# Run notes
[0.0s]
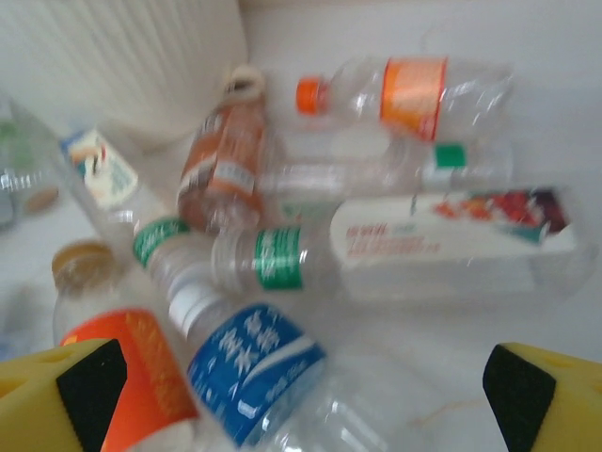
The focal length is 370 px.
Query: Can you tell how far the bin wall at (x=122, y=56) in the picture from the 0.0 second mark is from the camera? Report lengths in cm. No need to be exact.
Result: 24cm
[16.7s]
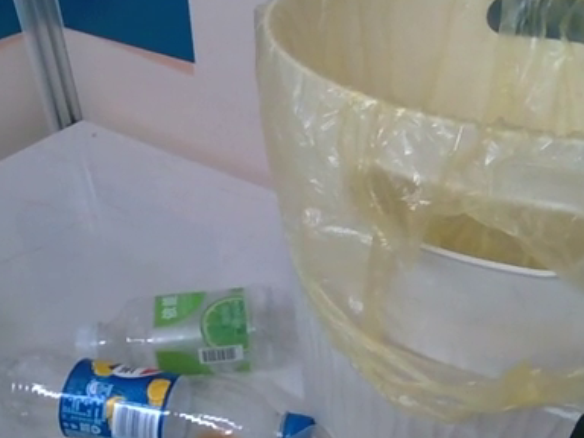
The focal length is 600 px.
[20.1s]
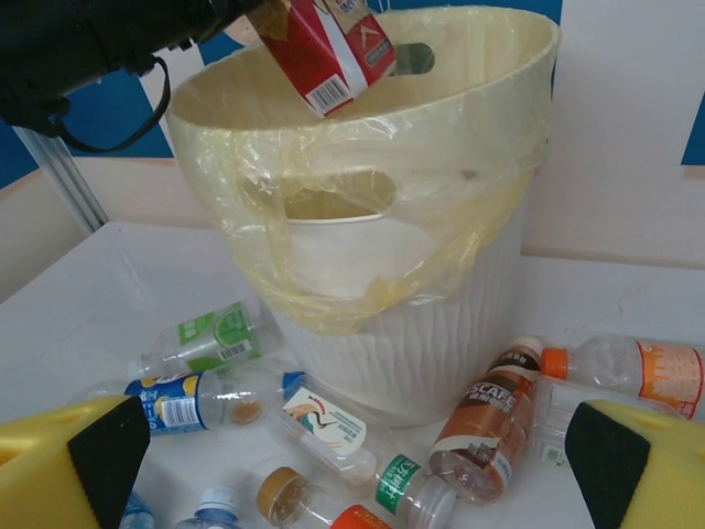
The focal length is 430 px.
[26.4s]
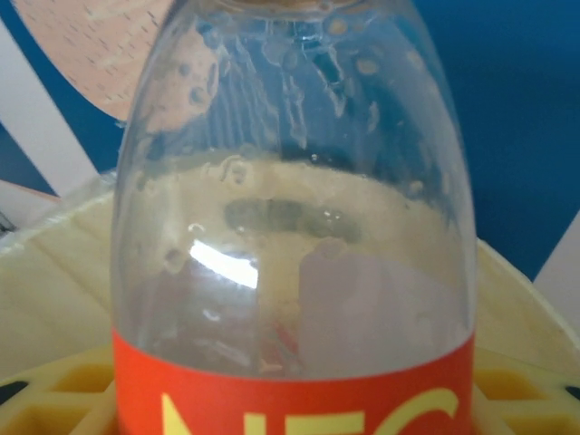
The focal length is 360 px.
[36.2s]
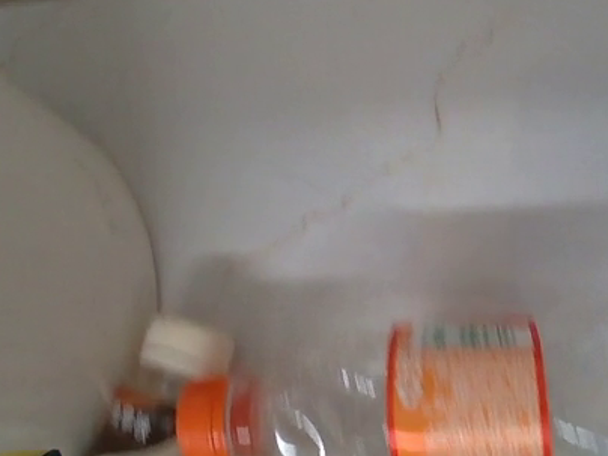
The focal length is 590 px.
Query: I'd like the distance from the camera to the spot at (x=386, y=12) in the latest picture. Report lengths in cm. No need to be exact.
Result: 25cm
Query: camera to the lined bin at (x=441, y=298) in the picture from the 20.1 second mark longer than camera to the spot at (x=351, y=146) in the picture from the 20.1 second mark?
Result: Yes
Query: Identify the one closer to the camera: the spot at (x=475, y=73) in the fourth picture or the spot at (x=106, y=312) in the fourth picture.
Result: The spot at (x=475, y=73) in the fourth picture
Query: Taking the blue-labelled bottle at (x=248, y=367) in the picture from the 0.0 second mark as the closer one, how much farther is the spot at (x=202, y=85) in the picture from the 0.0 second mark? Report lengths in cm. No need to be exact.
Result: 12cm
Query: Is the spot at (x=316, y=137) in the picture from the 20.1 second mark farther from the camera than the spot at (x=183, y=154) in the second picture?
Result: No
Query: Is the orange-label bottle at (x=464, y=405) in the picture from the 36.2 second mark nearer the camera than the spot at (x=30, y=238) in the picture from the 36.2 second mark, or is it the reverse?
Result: The orange-label bottle at (x=464, y=405) in the picture from the 36.2 second mark
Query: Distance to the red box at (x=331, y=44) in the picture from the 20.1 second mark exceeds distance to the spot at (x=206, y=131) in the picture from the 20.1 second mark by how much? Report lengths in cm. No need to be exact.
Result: 5cm
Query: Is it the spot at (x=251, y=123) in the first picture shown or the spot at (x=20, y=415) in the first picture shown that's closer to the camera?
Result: The spot at (x=20, y=415) in the first picture shown
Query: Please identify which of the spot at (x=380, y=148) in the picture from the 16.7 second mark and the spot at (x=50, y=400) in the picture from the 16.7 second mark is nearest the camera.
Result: The spot at (x=380, y=148) in the picture from the 16.7 second mark
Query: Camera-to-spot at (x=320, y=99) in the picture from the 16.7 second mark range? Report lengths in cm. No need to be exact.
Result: 22cm
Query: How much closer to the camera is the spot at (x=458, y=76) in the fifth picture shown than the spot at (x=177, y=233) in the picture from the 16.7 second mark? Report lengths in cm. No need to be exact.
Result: 41cm
